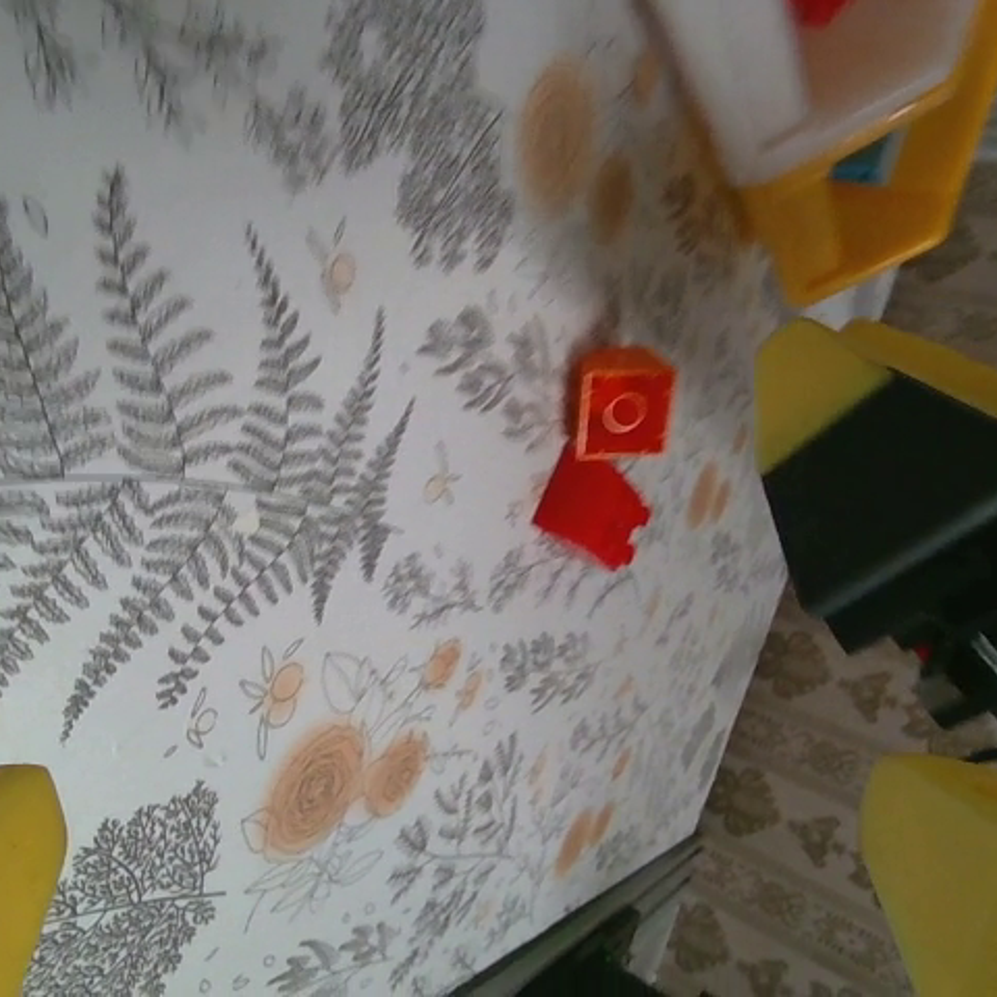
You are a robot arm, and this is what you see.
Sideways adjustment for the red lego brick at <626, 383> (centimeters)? right 5.8 cm
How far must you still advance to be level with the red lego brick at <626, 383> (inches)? 7.6 in
